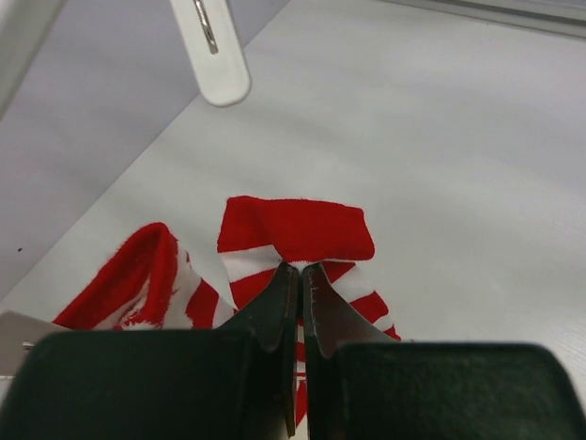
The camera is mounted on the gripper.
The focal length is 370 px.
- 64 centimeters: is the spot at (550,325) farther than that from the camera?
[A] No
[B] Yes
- [A] No
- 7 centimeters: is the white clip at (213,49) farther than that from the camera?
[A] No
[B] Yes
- [B] Yes
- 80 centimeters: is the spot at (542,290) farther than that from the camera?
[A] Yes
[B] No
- [B] No
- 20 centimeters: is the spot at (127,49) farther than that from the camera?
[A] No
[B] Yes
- [B] Yes
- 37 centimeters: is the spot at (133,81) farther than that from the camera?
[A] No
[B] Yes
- [B] Yes
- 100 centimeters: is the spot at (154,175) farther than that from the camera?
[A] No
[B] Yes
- [A] No
